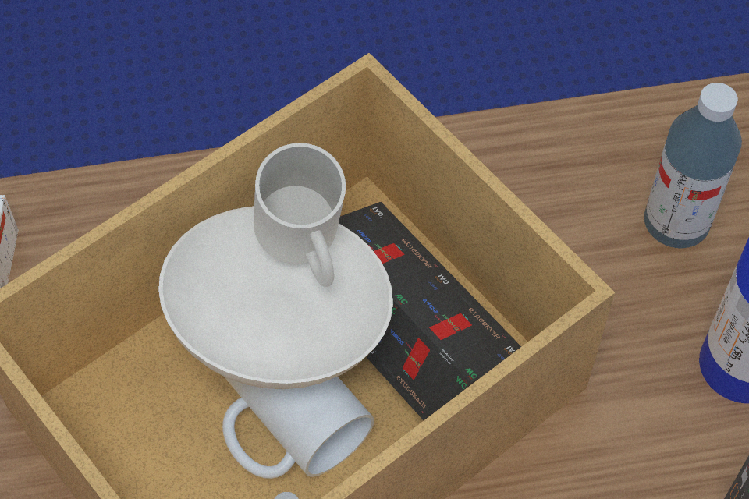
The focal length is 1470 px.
> I need the width of the bottle near (694, 169). A rough figure will do. Write numbers in words.
Six centimetres
> So how far away from us is the bottle near (694, 169) in this picture? A rough figure will do. Write numbers in words.
One hundred twenty-four centimetres
> Report the point-to-point distance between the bottle near (694, 169) and the mug near (299, 199). A rough figure will do. Write numbers in words.
Thirty-three centimetres
> Hey, how wide's the mug near (299, 199)? A rough figure will do. Write numbers in words.
Seven centimetres
